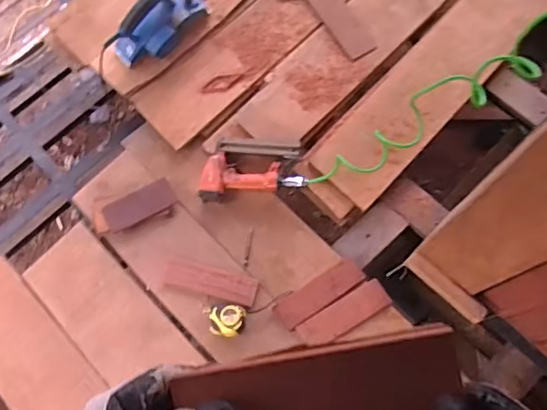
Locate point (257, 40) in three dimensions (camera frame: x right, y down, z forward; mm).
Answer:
(-43, -442, 1458)

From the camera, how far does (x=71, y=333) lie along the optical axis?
122.6cm

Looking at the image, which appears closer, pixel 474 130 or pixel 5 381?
pixel 5 381

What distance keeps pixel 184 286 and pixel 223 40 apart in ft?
2.187

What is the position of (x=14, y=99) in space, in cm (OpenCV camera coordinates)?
(-94.2, -38.5, 191.6)

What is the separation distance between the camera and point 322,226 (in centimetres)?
134.4

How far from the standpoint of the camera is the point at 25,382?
1219 millimetres

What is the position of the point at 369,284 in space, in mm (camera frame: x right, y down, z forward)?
(214, 179, 1264)

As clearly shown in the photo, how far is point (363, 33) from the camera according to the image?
1462 millimetres

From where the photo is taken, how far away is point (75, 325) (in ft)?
4.047

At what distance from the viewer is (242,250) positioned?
4.316ft

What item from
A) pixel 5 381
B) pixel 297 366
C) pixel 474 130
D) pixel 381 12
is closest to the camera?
pixel 297 366

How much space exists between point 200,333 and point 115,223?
0.336 meters

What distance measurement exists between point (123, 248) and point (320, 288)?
1.565 ft

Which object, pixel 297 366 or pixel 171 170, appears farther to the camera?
pixel 171 170

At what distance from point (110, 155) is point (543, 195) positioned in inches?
45.62

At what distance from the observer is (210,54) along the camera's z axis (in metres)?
1.446

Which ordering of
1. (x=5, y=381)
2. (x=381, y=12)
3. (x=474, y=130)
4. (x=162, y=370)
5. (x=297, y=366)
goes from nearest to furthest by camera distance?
(x=162, y=370), (x=297, y=366), (x=5, y=381), (x=381, y=12), (x=474, y=130)

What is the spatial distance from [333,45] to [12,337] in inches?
42.74

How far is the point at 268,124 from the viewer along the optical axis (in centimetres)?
138.2

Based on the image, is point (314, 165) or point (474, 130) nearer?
point (314, 165)

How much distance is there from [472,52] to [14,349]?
4.320ft

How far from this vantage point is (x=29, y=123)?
2.125 meters
